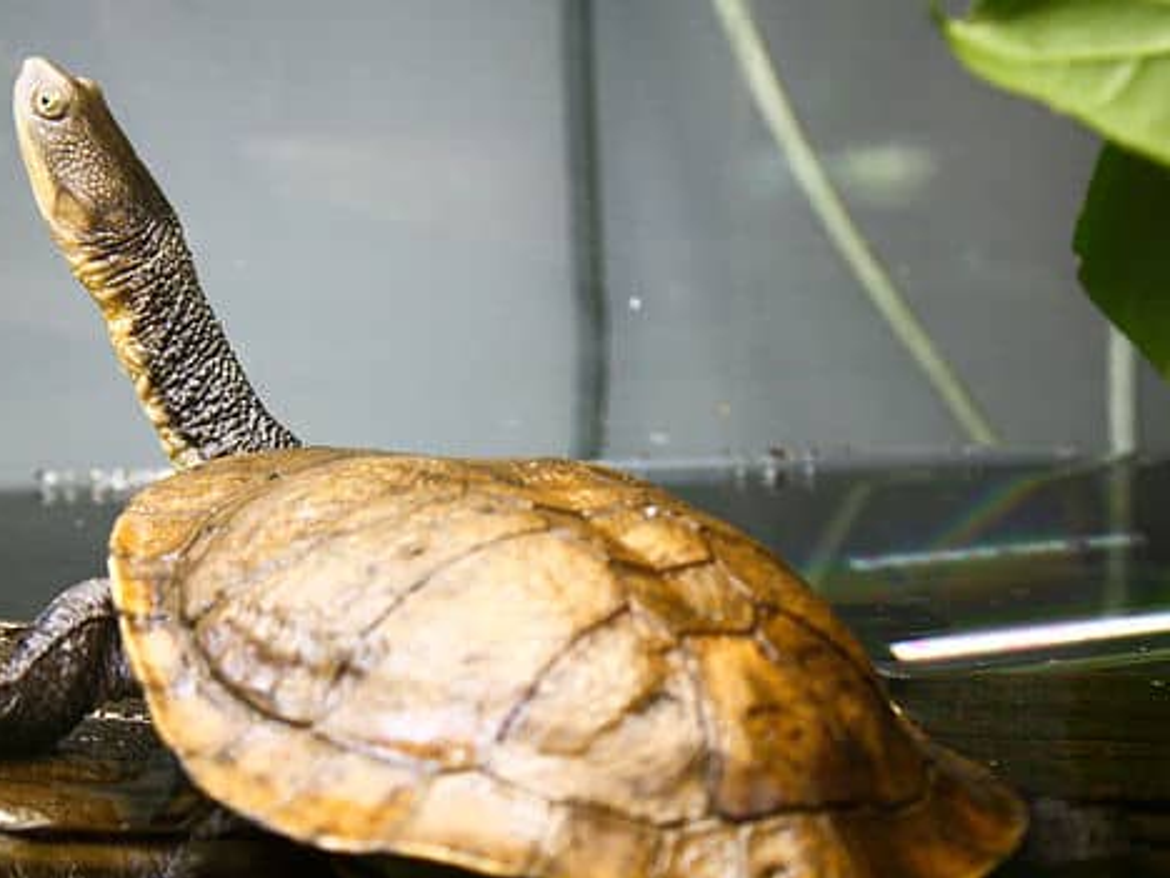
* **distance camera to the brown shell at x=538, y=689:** 44 cm
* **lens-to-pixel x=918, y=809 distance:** 45 cm
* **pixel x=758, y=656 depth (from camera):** 45 cm
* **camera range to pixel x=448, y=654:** 45 cm
